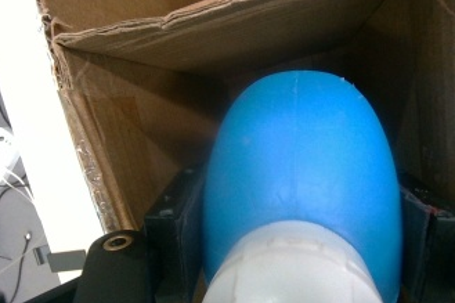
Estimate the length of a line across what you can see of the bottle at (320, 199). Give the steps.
Real span ≈ 5.2 cm
Opposite edges: (205, 199), (398, 199)
Span in pixels = 398 − 205 = 193 px
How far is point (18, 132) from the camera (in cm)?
29.0
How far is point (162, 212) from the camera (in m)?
0.071
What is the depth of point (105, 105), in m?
0.088
